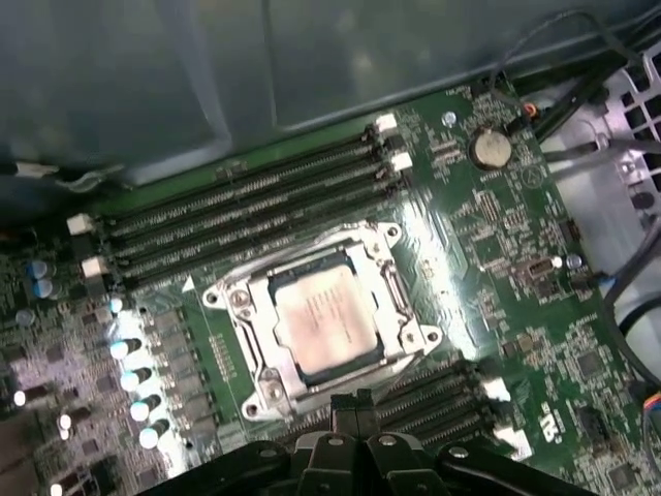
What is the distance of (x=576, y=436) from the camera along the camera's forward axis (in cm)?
20.7

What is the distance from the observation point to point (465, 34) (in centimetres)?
17.3

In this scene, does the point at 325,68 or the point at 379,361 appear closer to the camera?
the point at 325,68

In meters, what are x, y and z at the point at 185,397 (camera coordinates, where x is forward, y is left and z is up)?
(0.186, 0.065, -0.066)

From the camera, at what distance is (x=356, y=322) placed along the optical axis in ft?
0.637

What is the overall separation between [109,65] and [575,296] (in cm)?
23.1

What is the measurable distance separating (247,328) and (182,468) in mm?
70

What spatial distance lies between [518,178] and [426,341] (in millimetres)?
102

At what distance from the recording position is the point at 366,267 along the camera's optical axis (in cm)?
19.9

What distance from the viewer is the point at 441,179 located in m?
0.215

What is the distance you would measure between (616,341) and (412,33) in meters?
0.180

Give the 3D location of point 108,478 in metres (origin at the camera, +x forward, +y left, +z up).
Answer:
(0.182, 0.099, -0.102)

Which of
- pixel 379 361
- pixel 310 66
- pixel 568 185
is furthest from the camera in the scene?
pixel 568 185

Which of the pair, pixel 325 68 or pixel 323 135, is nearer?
pixel 325 68

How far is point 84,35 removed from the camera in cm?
10.4

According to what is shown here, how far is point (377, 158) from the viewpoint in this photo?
206 mm

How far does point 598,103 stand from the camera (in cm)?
24.8

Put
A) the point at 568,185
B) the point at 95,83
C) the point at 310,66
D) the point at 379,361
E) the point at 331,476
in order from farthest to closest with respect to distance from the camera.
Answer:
1. the point at 568,185
2. the point at 379,361
3. the point at 310,66
4. the point at 95,83
5. the point at 331,476

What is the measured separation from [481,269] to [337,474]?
0.149m

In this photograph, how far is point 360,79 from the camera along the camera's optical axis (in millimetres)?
179

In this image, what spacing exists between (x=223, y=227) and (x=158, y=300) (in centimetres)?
4.6

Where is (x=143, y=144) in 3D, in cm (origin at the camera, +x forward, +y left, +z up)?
(17.0, 7.7, 4.5)

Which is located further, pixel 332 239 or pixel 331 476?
pixel 332 239
